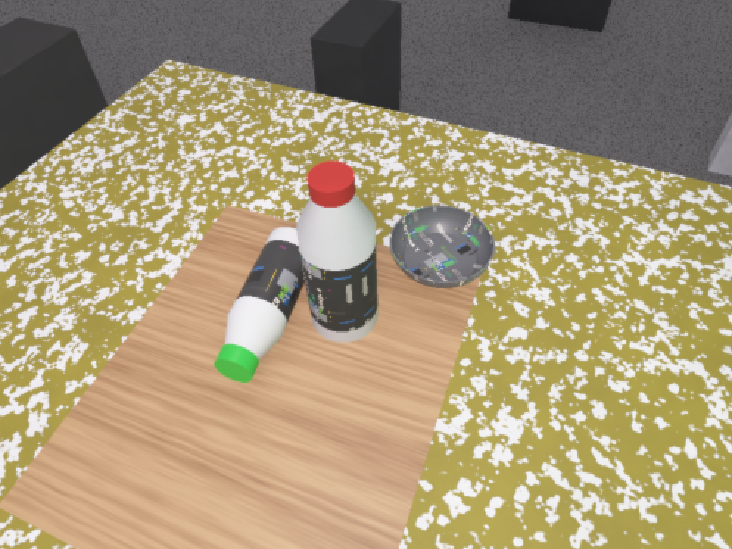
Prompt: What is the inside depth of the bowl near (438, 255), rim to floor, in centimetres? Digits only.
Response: 2.1

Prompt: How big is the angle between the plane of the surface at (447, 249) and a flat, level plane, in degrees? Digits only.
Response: 0

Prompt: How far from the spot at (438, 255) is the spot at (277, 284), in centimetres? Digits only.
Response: 14.6

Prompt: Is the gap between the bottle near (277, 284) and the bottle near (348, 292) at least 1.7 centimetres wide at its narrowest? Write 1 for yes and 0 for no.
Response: 0

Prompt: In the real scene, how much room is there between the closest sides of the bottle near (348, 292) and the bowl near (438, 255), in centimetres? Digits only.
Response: 2.7

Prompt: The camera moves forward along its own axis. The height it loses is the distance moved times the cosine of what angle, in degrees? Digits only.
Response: 39

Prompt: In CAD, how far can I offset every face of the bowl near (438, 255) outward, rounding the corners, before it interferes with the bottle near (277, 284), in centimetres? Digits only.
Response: 6.1

